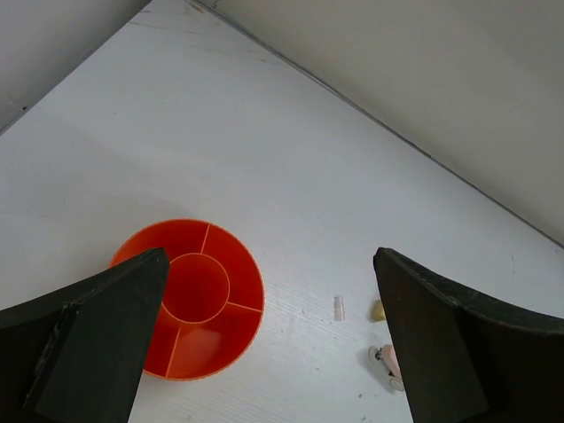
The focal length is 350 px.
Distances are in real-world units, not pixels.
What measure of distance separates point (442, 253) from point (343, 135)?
278 millimetres

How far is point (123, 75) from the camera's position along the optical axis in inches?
19.35

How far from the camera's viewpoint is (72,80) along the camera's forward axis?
45.7 cm

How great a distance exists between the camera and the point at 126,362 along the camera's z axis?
111 mm

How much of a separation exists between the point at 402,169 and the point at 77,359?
2.156 ft

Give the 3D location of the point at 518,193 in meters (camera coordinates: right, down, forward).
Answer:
(0.518, -0.039, 0.750)

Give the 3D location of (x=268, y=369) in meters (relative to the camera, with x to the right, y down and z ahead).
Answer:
(-0.016, 0.190, 0.412)

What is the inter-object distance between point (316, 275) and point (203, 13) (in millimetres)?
490

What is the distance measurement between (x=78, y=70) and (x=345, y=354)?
0.524 m

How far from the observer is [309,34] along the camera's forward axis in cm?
61.6

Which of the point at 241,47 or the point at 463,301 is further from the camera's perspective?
the point at 241,47

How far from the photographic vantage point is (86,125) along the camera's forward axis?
0.440m

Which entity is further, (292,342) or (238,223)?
(238,223)

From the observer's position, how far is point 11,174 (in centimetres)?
38.2

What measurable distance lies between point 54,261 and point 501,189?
2.715ft

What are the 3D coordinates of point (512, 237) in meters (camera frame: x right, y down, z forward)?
(0.495, 0.055, 0.734)

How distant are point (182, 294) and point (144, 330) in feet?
0.907

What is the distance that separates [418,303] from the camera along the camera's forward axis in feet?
0.341

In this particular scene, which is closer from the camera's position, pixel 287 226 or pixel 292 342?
pixel 292 342

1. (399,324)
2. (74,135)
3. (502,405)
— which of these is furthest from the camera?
(74,135)

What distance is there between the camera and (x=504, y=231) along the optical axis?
730mm

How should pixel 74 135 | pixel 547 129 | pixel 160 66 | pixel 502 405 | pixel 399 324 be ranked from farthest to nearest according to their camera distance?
pixel 547 129
pixel 160 66
pixel 74 135
pixel 399 324
pixel 502 405

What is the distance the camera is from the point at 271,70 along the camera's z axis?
2.051 feet
